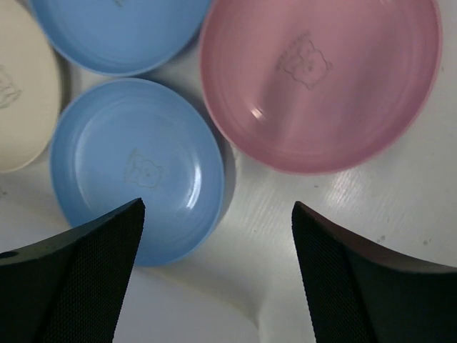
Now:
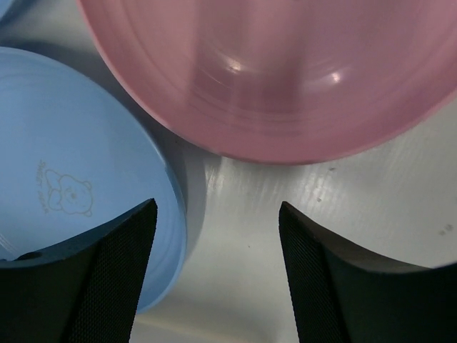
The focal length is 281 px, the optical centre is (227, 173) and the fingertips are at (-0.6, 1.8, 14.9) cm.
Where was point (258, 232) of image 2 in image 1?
[268, 222]
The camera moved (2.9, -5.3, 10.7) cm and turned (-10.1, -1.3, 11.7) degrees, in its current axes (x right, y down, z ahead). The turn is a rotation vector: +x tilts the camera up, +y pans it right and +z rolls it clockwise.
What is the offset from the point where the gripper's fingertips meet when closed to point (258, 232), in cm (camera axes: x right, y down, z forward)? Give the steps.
Same point in image 1: (268, 222)
Lens distortion: small
With the camera's turn undone = (268, 222) rotated by (10.1, 1.3, -11.7) degrees = (278, 163)
Shift in y = 163 - 232 = -69 px
Pixels from centre = 163 - 173 = -10 px
Depth = (focal length * move down - pixels from centre * move ahead) / shift = (281 * (-5.3) - (-10) * 10.7) / (-69) = (-1489.3 - (-107)) / (-69) = -1382.3 / (-69) = 20.0 cm
Right of the camera = (x - centre x) * depth / focal length = (258 - 227) * 20.0 / 281 = 2.2 cm
Down from the camera = (y - centre y) * depth / focal length = (232 - 173) * 20.0 / 281 = 4.2 cm
From the fingertips = (right, down, depth) - fingertips = (2.2, 4.2, 20.0) - (-0.6, 1.8, 14.9) = (2.8, 2.4, 5.1) cm
Between the fingers? no
